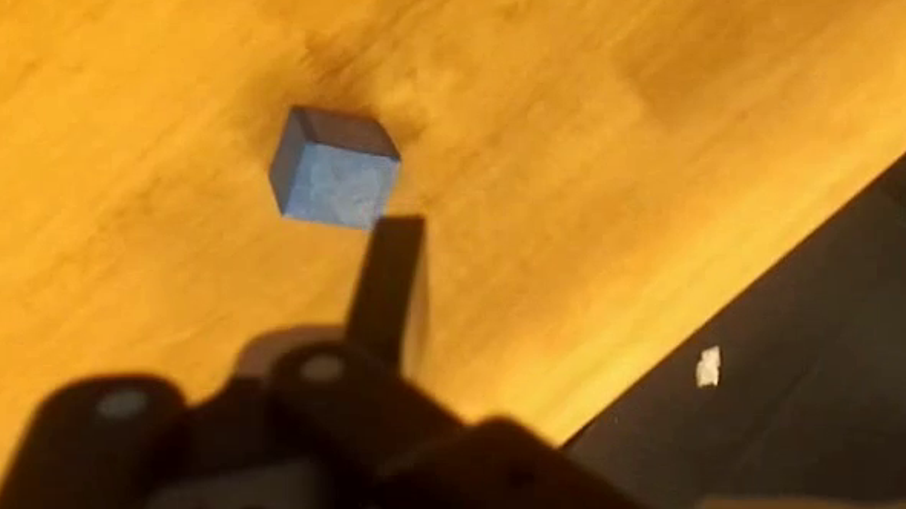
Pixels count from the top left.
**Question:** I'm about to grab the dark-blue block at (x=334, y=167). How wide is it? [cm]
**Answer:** ~4.1 centimetres

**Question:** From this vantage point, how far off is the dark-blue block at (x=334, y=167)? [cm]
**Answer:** ~36.9 centimetres

